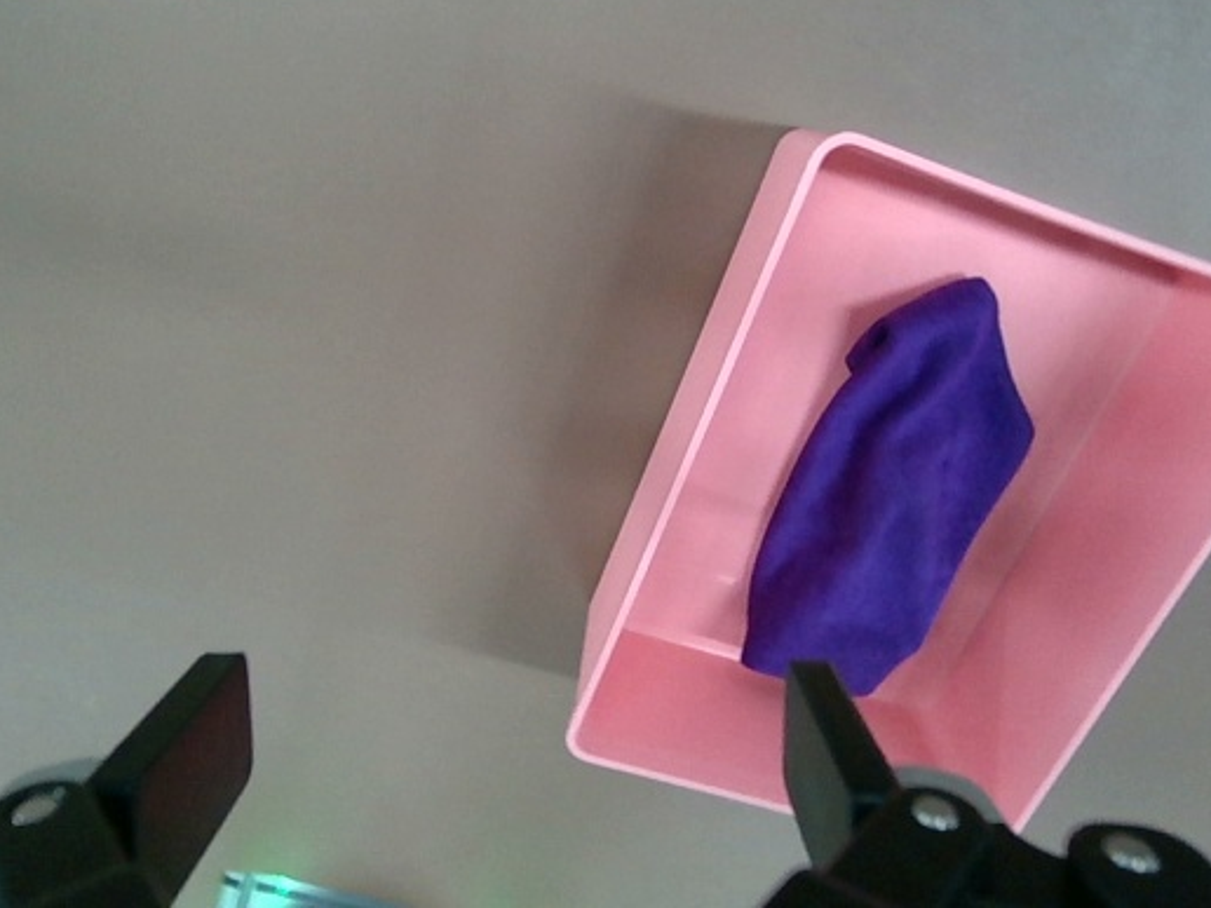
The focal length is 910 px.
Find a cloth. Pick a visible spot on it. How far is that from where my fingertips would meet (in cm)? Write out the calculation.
Where the fingertips would meet: pixel (528, 679), depth ~ 16.4 cm
Cloth: pixel (918, 444), depth ~ 47.4 cm
Ahead = object depth - fingertip depth = 47.4 - 16.4 = 31.0 cm
Right of the fingertips ~ 18.4 cm
Down from the fingertips ~ -0.9 cm
Distance = sqrt(ahead**2 + right**2 + down**2) = sqrt(31.0**2 + 18.4**2 + (-0.9)**2) = 36.1 cm
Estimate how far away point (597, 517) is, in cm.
51.2
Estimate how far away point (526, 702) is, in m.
0.559
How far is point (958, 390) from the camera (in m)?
0.469
